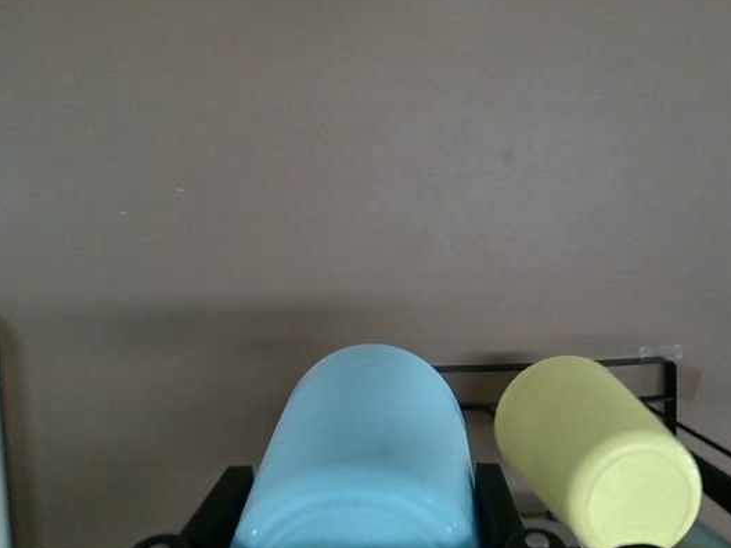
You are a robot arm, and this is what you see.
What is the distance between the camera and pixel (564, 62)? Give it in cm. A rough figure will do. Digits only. 35
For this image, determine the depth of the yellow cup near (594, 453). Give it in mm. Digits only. 203
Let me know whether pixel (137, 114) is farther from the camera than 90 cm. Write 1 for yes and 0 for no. 0
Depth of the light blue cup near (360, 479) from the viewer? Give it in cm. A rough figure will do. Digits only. 12
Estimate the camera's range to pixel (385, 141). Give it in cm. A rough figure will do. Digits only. 36
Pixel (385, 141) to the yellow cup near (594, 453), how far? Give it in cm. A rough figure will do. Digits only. 23
